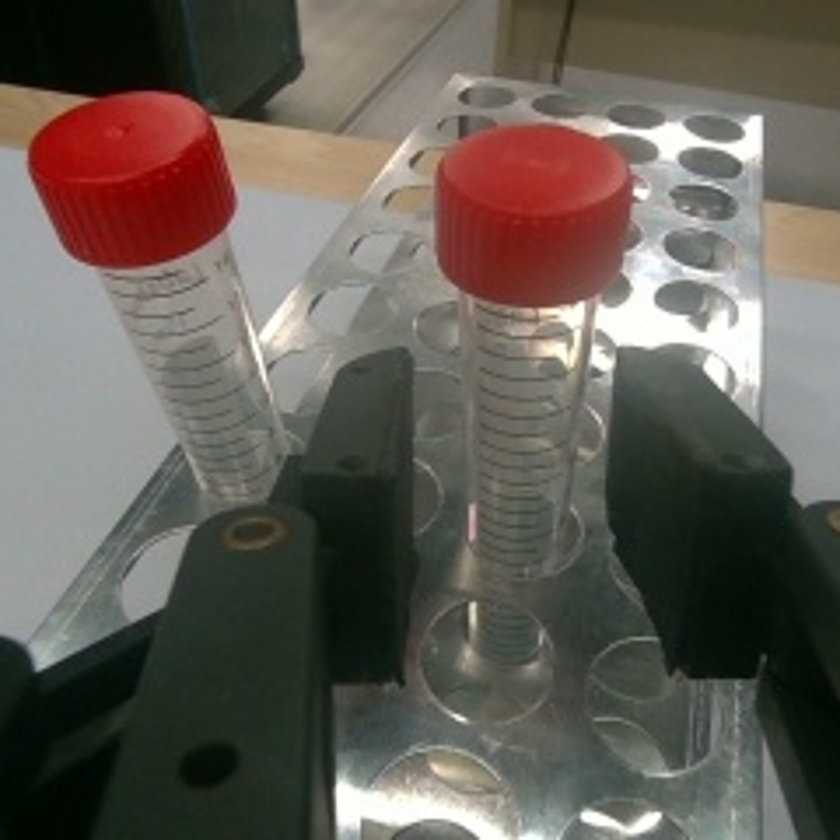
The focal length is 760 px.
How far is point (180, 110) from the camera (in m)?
0.088
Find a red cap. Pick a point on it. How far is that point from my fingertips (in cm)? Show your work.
Where the fingertips would meet: pixel (518, 464), depth ≈ 11.2 cm
Red cap: pixel (127, 162), depth ≈ 8.1 cm
Ahead = object depth - fingertip depth = 8.1 - 11.2 = -3.1 cm
Right of the fingertips ≈ -4.4 cm
Down from the fingertips ≈ -3.4 cm
Total distance = √(ahead² + right² + down²) = √((-3.1)² + (-4.4)² + (-3.4)²) = 6.4 cm
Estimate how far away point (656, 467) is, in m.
0.087
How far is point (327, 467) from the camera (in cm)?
7.7
